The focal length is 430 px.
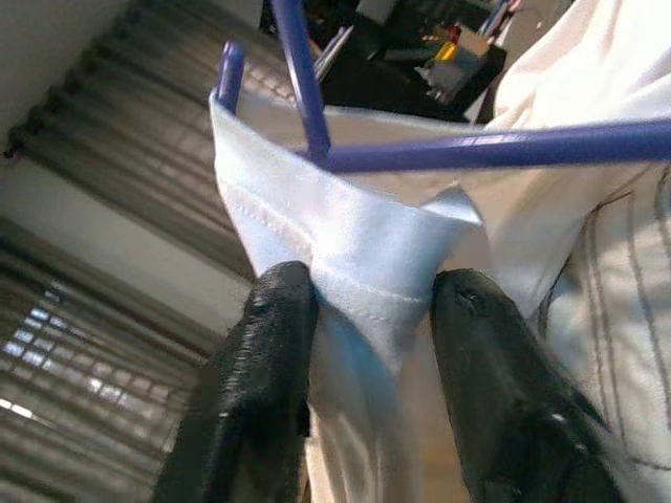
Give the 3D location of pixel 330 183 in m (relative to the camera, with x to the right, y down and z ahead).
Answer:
(-0.001, -0.013, 0.082)

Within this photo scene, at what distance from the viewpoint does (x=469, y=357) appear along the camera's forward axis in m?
0.070

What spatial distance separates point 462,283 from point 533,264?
0.080m

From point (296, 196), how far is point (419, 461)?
0.218 ft

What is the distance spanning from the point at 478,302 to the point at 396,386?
2.6cm

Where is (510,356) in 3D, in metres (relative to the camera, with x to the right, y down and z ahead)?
(0.027, 0.016, 0.064)

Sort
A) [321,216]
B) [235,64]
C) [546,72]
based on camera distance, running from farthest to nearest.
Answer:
[546,72]
[235,64]
[321,216]

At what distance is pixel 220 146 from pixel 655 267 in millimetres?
123

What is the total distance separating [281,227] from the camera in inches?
3.91

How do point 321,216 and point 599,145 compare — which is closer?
point 599,145

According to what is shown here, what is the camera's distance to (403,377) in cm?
8.8

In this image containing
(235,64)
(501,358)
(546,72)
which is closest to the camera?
(501,358)

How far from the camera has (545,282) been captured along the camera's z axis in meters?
0.151

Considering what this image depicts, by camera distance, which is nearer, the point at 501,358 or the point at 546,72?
the point at 501,358

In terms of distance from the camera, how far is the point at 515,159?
72 millimetres

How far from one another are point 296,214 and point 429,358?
42 mm

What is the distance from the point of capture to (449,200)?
0.282 ft

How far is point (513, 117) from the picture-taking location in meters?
0.225

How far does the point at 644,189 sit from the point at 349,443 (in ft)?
0.370

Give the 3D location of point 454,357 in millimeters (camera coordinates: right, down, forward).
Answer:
(21, 19, 75)

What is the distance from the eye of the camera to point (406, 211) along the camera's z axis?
0.259 ft

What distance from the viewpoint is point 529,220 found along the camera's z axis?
142 millimetres

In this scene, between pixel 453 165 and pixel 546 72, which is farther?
pixel 546 72
